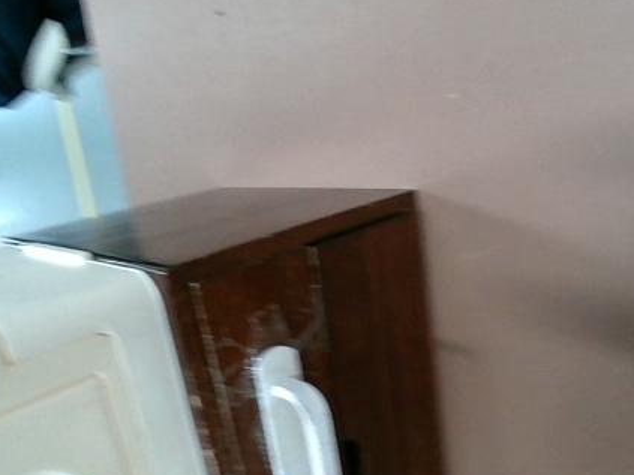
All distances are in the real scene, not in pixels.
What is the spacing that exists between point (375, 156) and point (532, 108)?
0.451 ft

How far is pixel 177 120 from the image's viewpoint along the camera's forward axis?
0.655 metres

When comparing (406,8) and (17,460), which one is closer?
(17,460)

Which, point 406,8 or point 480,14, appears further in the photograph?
point 406,8

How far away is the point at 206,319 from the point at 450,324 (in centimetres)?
20.9

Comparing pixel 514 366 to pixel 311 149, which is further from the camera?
pixel 311 149

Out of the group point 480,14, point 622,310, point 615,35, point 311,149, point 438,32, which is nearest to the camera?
point 615,35

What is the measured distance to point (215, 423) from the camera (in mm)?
328

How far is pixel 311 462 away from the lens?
0.347 metres

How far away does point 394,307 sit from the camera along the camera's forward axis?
0.426m

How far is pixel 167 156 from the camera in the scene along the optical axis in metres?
0.693

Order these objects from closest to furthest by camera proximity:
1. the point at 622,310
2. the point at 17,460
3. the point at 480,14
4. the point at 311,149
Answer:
the point at 17,460, the point at 622,310, the point at 480,14, the point at 311,149

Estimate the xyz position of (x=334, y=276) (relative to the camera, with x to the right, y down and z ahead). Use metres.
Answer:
(0.012, 0.026, 0.381)

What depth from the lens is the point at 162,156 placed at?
2.291 ft

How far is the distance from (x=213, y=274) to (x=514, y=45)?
8.87 inches

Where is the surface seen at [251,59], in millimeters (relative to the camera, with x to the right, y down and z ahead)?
(-57, -156, 537)

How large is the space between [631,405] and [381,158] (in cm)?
25.2

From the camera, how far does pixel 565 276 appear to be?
14.37 inches

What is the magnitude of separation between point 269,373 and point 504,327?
0.179m

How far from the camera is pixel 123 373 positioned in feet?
0.995

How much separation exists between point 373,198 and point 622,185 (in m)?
0.165

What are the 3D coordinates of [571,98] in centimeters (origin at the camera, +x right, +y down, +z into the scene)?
(14.9, -8.2, 33.5)

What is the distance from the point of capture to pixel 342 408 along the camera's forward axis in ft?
1.296
